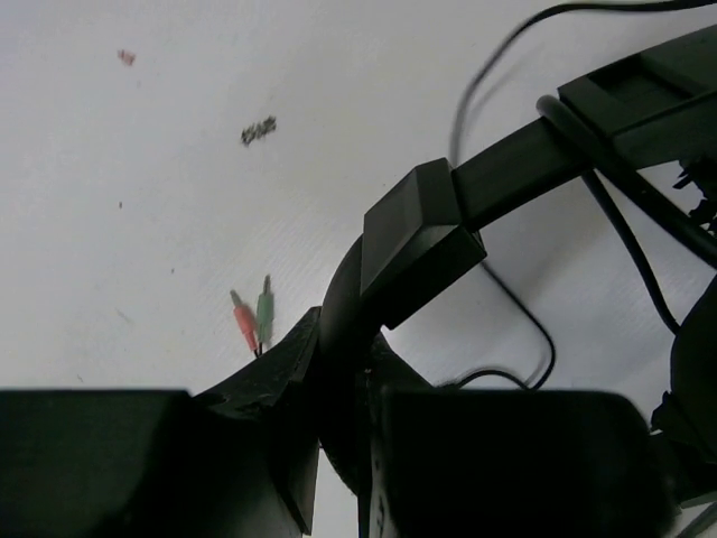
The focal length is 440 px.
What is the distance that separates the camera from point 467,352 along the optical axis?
0.967 feet

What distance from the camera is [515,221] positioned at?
0.287m

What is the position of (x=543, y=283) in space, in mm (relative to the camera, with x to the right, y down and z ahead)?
(121, 6, 285)

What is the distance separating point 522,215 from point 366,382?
0.231 m

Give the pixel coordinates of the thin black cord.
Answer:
(633, 252)

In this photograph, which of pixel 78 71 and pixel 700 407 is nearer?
pixel 700 407

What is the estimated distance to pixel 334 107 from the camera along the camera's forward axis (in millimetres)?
304

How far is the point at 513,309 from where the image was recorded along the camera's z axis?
289mm

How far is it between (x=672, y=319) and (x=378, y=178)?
208 mm

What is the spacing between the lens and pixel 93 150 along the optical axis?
33.5 cm

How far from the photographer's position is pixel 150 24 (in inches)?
12.75

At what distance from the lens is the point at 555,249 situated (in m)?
0.284

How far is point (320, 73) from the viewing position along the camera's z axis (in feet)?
0.999

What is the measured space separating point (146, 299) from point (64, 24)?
0.222 m

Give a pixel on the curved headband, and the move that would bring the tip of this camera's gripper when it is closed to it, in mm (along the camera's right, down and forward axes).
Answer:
(426, 241), offset (19, -22, -68)

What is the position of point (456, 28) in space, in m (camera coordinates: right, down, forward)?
(0.065, -0.162, 0.289)

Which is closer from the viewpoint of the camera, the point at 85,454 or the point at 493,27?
the point at 85,454

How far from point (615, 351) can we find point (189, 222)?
1.001 ft

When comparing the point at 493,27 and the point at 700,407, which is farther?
the point at 493,27
